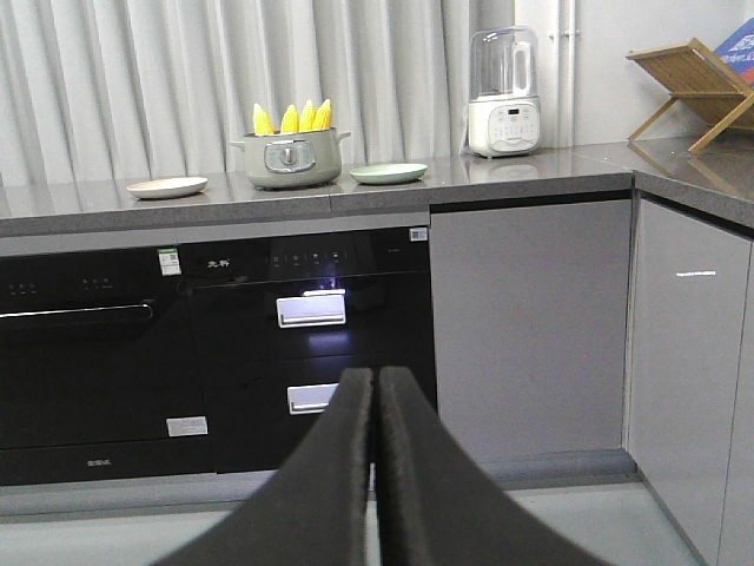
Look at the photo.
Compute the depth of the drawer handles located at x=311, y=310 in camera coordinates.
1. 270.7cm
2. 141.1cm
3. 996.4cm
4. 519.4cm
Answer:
2.
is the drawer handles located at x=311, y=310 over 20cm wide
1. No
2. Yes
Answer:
1.
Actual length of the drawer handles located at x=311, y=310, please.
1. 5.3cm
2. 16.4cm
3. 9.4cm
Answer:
2.
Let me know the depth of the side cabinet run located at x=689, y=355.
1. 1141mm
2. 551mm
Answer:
1.
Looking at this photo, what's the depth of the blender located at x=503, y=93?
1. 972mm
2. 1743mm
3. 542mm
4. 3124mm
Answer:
2.
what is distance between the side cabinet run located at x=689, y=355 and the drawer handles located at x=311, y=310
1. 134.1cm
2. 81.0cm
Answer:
2.
